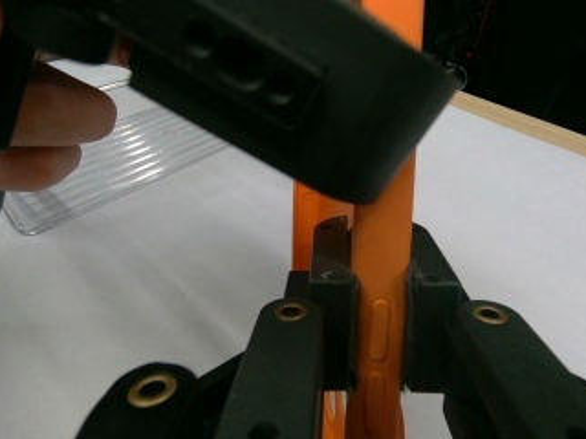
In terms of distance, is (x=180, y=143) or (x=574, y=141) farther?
(x=574, y=141)

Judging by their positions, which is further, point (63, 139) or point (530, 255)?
point (530, 255)

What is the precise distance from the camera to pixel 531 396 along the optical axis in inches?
2.20

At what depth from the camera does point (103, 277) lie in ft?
0.740

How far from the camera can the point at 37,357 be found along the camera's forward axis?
0.190 meters

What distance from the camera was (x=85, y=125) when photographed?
10.2cm

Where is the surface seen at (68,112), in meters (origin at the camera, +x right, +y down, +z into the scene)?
(-0.052, -0.025, 0.097)

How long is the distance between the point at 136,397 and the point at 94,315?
161 millimetres

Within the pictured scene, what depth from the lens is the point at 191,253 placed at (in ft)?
0.783

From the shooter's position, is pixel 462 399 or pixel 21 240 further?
pixel 21 240

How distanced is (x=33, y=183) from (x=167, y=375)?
0.066m

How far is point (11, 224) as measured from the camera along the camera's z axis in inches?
10.04

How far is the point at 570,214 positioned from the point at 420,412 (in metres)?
0.197

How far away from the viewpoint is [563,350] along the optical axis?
0.622 feet

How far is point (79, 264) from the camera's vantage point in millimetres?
232

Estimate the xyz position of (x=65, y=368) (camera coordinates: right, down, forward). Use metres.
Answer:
(-0.101, 0.067, 0.186)

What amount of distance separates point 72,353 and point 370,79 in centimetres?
20.0

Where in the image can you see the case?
(385,238)
